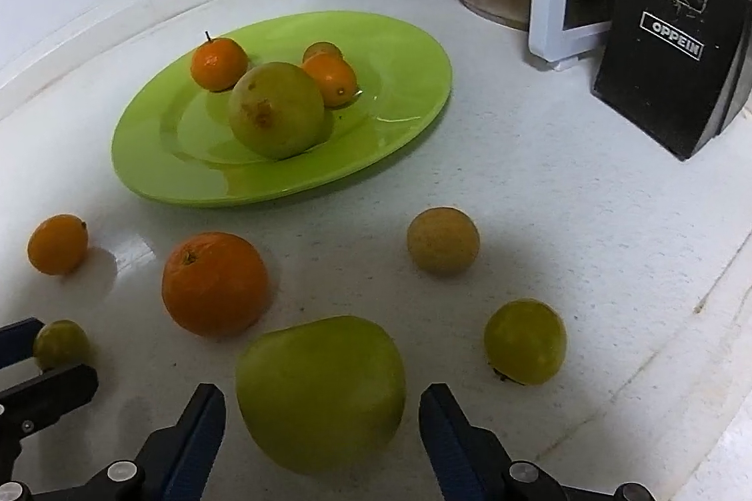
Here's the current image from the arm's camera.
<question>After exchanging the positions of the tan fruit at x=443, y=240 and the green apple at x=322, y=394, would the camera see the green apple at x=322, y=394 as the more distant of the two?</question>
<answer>yes</answer>
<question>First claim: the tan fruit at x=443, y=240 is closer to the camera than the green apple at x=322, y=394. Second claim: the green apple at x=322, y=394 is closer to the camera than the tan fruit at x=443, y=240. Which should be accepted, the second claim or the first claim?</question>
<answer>the second claim</answer>
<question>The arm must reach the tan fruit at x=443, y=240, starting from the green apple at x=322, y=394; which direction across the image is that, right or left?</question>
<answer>right</answer>
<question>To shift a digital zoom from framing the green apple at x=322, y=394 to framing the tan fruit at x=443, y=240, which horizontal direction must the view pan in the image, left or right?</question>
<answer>right</answer>
